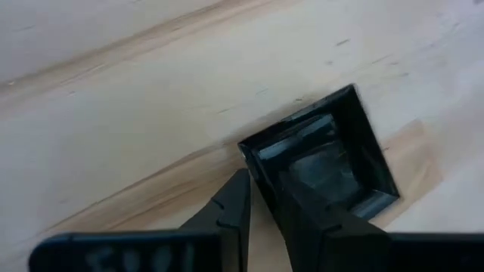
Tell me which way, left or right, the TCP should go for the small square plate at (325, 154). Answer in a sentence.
In the photo, the small square plate at (325, 154) is found to the right of the gripper.
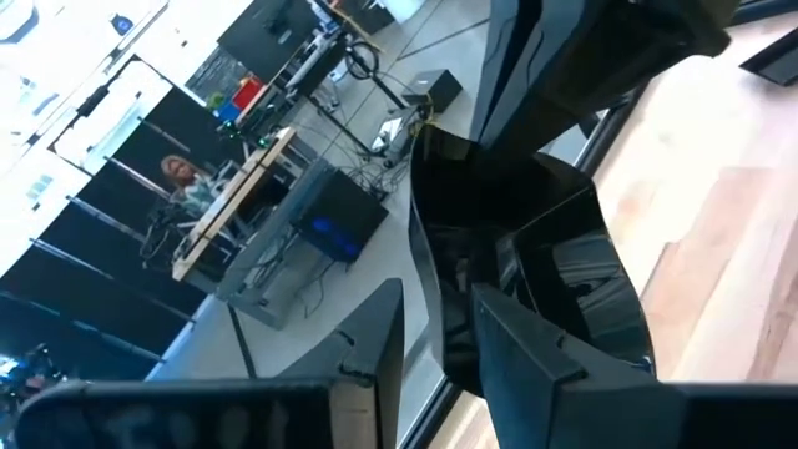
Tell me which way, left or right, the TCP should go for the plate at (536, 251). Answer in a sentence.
In the photo, the plate at (536, 251) is found to the right of the gripper.
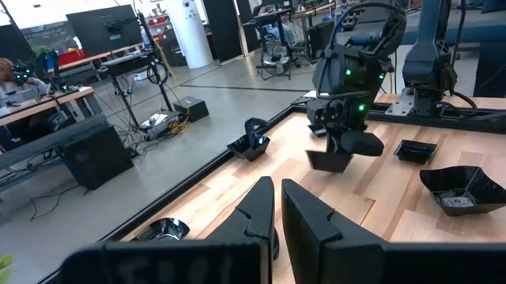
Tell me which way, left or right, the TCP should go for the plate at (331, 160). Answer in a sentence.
In the photo, the plate at (331, 160) is found to the right of the gripper.
